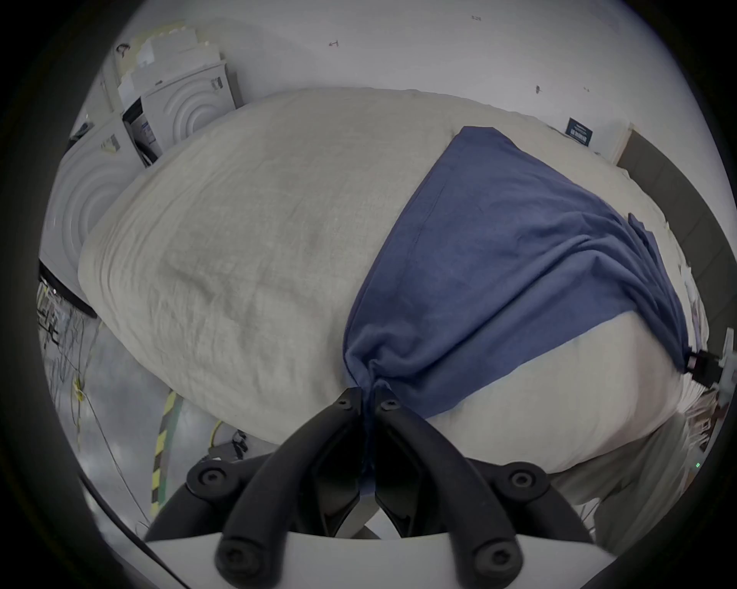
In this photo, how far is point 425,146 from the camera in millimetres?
266

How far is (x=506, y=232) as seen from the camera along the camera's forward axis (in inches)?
6.83

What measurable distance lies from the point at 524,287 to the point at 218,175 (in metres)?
0.424

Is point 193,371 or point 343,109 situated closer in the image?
point 193,371

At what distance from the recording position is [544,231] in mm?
179

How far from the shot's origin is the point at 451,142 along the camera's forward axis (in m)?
0.268

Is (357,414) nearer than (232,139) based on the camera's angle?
Yes

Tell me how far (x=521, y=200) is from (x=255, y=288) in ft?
0.951

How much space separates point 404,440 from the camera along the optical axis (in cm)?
6.5

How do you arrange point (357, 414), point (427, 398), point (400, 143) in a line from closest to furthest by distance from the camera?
point (357, 414) < point (427, 398) < point (400, 143)

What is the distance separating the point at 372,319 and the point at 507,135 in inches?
20.28

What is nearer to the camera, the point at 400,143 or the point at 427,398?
the point at 427,398

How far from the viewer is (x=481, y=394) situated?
0.132 m

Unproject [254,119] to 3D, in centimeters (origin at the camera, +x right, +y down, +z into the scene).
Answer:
(-32.4, -49.6, 42.5)

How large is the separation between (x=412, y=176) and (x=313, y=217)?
0.124 metres

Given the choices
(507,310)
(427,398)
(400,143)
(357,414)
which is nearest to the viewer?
(357,414)

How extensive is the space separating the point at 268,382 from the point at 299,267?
0.087 meters

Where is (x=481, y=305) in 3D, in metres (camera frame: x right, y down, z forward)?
(0.081, 0.007, 0.144)

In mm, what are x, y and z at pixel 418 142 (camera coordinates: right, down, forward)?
(75, -234, 274)

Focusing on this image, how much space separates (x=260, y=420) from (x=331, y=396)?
5.4cm

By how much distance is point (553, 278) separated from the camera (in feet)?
0.488

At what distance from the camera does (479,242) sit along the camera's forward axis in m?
0.169

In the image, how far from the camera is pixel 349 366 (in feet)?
0.407
